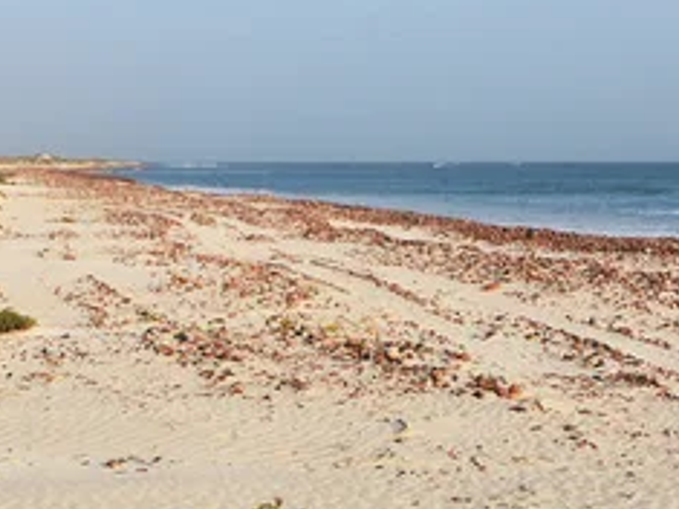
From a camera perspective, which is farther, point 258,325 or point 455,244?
point 455,244

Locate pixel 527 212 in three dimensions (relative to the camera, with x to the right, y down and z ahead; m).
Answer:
(10.08, -2.21, 63.54)

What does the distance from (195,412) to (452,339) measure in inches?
243

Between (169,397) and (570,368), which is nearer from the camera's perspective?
(169,397)

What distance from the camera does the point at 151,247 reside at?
3198 cm

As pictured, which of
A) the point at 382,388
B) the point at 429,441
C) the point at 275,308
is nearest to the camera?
the point at 429,441

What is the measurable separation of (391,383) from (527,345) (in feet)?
12.8

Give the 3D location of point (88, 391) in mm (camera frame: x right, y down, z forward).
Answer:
(-2994, 1635, 13657)

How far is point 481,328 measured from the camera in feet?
63.1

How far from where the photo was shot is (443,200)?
3119 inches

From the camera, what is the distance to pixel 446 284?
25.4 m

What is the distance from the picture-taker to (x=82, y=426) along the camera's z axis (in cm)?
1206

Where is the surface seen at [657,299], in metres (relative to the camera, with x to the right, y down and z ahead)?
(6.29, 0.91, 23.41)

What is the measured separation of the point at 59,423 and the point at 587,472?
546 centimetres

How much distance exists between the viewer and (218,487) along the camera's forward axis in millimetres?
9750

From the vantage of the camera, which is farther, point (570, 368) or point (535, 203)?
point (535, 203)

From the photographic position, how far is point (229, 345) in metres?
16.6

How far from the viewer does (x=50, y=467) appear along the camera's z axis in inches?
408

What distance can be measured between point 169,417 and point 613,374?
20.3 feet

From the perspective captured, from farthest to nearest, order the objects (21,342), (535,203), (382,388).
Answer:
(535,203) → (21,342) → (382,388)

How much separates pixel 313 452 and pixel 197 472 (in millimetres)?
1333

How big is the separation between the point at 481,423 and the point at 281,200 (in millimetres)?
54458

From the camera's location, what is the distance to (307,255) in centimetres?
3154
